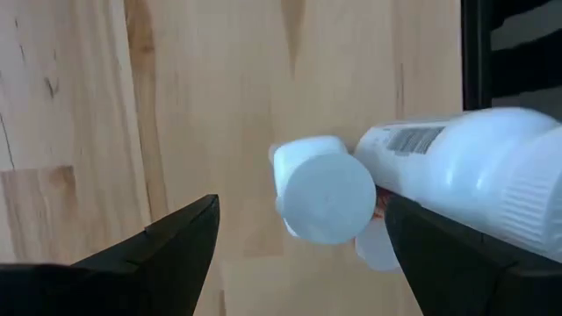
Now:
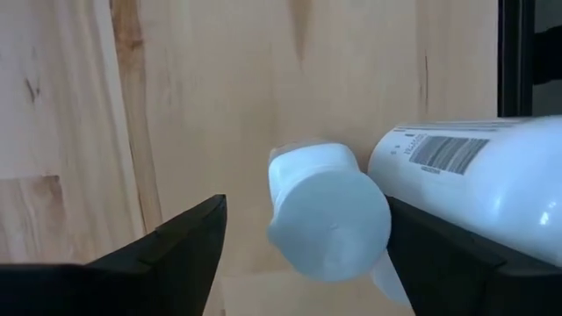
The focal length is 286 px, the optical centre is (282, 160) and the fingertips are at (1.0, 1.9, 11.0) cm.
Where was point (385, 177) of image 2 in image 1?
[368, 163]
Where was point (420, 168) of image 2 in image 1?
[394, 154]
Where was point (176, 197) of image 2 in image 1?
[182, 189]
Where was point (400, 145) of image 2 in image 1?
[380, 138]
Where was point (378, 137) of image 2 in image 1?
[362, 132]
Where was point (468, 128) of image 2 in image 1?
[431, 120]
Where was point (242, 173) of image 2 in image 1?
[243, 168]
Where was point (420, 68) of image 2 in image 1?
[396, 72]
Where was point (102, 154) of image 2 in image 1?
[114, 148]
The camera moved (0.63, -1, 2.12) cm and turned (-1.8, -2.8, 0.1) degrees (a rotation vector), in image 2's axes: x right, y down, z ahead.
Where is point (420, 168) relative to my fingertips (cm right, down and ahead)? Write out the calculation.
Match in image 1: (394, 154)
Lens distortion: small
Corrected for the turn = (394, 154) rotated by (1.8, 2.8, -0.1) degrees = (411, 145)
Shift in y = 145 - 168 = -23 px
Pixels from centre = 145 - 160 = -15 px
Depth = (focal length * move down - pixels from centre * move ahead) / shift = (286 * (-1) - (-15) * 2.12) / (-23) = (-286 - (-31.8)) / (-23) = -254.2 / (-23) = 11.1 cm
Right of the camera = (x - centre x) * depth / focal length = (420 - 282) * 11.1 / 286 = 5.4 cm
Down from the camera = (y - centre y) * depth / focal length = (168 - 160) * 11.1 / 286 = 0.3 cm
Offset = (right, down, depth) - fingertips = (5.4, 0.3, 11.1) - (1.0, 1.9, 11.0) = (4.4, -1.6, 0.1) cm
Between the fingers? maybe
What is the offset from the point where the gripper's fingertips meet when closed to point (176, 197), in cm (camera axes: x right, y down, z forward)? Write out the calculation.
Match in image 1: (182, 189)
Lens distortion: small
Corrected for the turn = (182, 189) rotated by (1.8, 2.8, -0.1) degrees = (198, 180)
Shift in x = 198 - 176 = 22 px
Pixels from centre = 198 - 282 = -84 px
Depth = (focal length * move right - pixels from centre * move ahead) / shift = (286 * 0.63 - (-84) * 2.12) / 22 = (180.18 - (-178.08)) / 22 = 358.26 / 22 = 16.3 cm
Right of the camera = (x - centre x) * depth / focal length = (176 - 282) * 16.3 / 286 = -6.0 cm
Down from the camera = (y - centre y) * depth / focal length = (197 - 160) * 16.3 / 286 = 2.1 cm
Offset = (right, down, depth) - fingertips = (-6.0, 2.1, 16.3) - (1.0, 1.9, 11.0) = (-7.0, 0.2, 5.3) cm
Between the fingers? no
